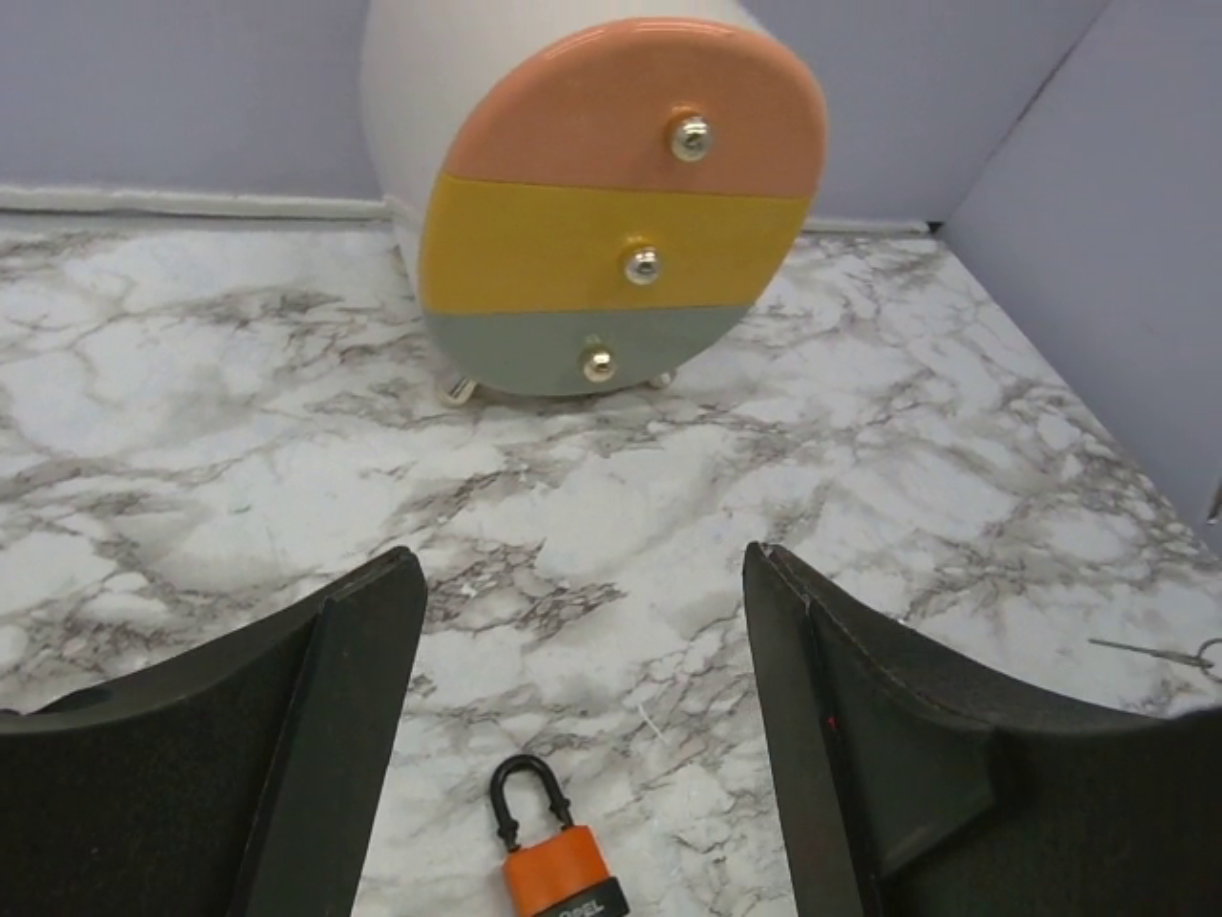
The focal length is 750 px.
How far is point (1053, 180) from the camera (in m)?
0.78
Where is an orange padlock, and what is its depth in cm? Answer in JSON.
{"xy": [558, 877], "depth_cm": 31.9}
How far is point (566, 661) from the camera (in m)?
0.40
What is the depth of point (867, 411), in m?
0.61
